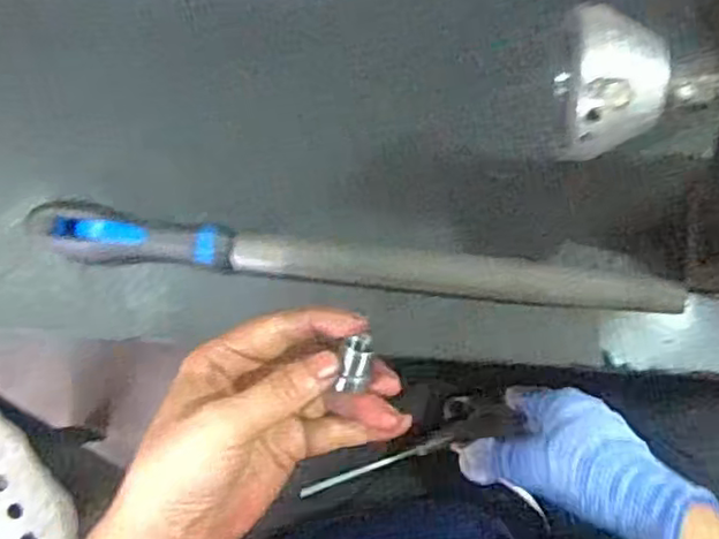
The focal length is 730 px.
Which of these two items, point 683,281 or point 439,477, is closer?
point 683,281

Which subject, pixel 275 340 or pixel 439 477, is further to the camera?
pixel 439 477

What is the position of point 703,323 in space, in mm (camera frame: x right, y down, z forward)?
(189, 29, 403)

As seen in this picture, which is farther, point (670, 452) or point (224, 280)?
point (670, 452)

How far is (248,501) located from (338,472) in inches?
7.67

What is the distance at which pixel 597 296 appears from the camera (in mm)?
402

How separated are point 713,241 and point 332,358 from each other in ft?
0.754

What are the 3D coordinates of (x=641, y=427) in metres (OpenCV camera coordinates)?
(0.189, 0.106, 0.490)

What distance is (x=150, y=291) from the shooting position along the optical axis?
423 millimetres

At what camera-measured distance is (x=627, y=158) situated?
1.379 feet

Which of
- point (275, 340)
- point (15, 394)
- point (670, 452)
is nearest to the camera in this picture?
point (275, 340)

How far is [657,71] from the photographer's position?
24.7cm

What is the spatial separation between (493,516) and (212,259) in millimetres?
250

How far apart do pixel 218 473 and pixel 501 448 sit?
216 mm

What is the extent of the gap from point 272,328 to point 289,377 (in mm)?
28

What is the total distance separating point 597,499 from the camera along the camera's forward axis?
16.16 inches

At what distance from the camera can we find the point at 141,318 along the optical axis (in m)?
0.421

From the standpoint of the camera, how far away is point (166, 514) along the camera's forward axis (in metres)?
0.299

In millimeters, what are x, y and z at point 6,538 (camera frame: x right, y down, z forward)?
(-214, 163, 444)

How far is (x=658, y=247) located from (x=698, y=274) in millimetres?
26

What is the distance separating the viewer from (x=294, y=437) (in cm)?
34.6

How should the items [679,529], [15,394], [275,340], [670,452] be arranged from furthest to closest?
[15,394] > [670,452] > [679,529] > [275,340]

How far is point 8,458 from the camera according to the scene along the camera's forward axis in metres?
0.449
